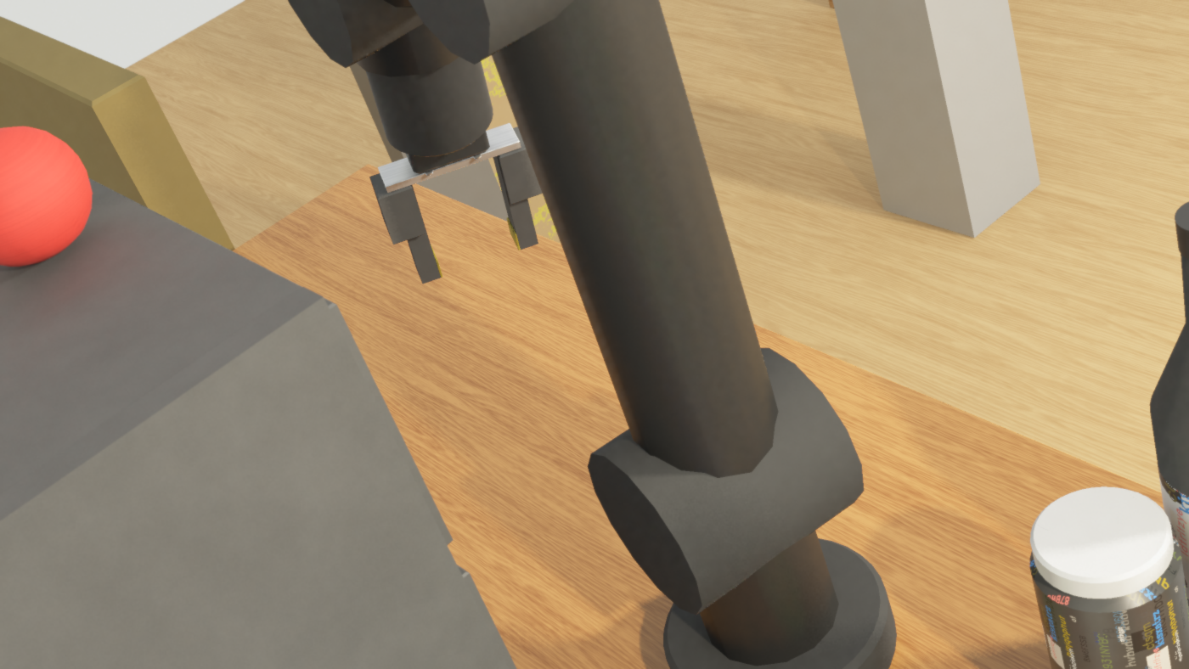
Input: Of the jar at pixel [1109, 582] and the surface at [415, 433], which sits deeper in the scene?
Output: The surface at [415, 433]
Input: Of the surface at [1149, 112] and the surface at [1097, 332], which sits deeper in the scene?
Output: The surface at [1149, 112]
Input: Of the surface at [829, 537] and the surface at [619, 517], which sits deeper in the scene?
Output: The surface at [829, 537]
